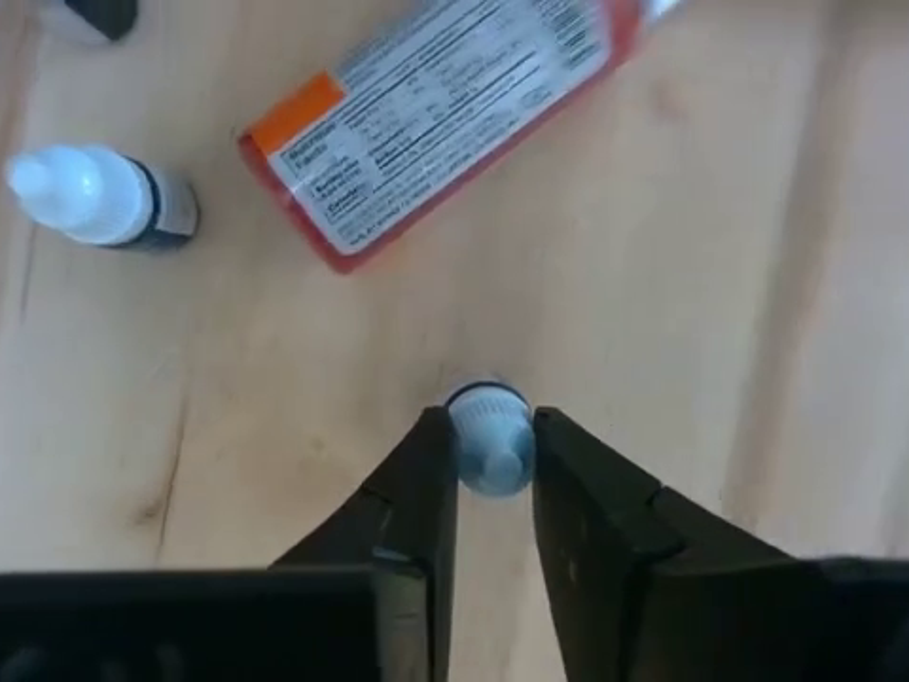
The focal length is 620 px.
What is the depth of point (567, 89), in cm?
11.6
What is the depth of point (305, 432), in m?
0.145
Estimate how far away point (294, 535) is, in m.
0.147
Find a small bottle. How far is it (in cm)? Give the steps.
Position in the image: (491, 436)
Edges: (484, 382), (504, 497)
Size in the image = √((504 - 484)² + (497 - 382)²) = 117 px
Real size ≈ 2.0 cm
Depth = focal length × real size / size in the image = 620 × 2.0 / 117 = 10.6 cm
